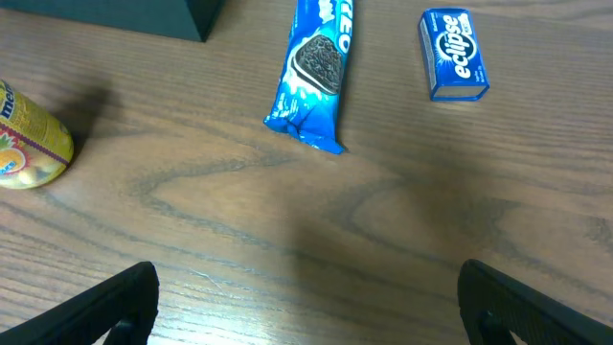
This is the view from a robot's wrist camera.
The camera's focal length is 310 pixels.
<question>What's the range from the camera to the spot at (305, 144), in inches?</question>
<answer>about 9.1 inches</answer>
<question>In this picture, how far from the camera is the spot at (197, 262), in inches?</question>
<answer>about 7.8 inches</answer>
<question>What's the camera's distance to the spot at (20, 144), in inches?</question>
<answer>about 7.2 inches</answer>
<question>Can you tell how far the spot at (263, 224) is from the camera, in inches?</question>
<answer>about 8.2 inches</answer>
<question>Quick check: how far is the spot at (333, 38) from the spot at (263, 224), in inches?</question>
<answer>about 5.4 inches</answer>
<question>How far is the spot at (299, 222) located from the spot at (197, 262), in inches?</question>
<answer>about 2.7 inches</answer>
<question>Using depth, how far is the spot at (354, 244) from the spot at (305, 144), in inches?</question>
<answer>about 3.2 inches</answer>
